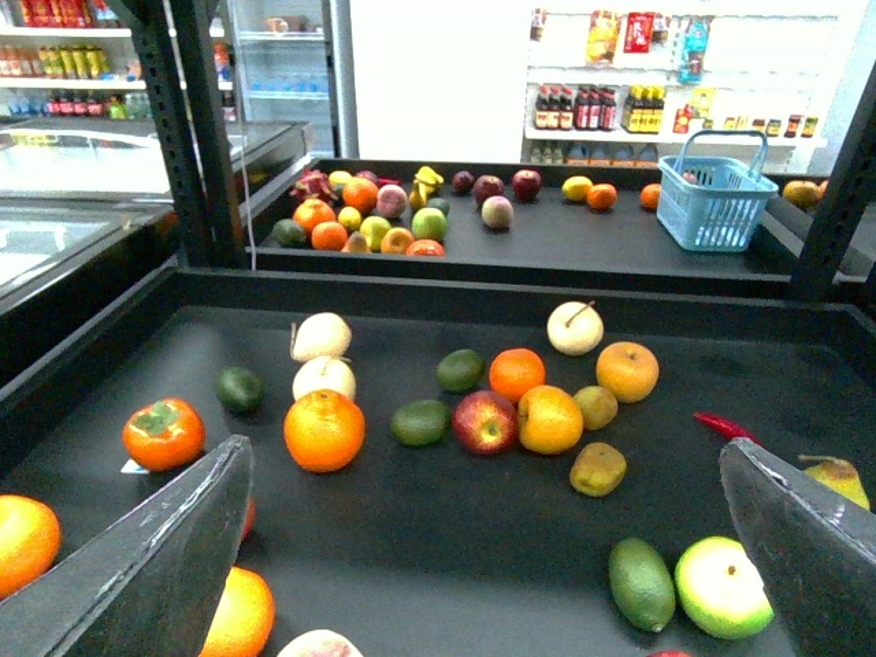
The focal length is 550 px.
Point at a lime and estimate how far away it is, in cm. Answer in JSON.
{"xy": [639, 582], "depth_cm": 49.7}
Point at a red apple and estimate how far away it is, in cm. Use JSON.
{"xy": [485, 420], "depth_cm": 67.0}
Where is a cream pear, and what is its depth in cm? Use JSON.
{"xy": [575, 326], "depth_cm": 87.3}
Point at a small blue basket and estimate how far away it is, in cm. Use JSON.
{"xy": [716, 197], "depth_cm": 128.7}
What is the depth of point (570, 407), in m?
0.685
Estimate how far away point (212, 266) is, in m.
1.043
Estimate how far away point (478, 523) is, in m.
0.602
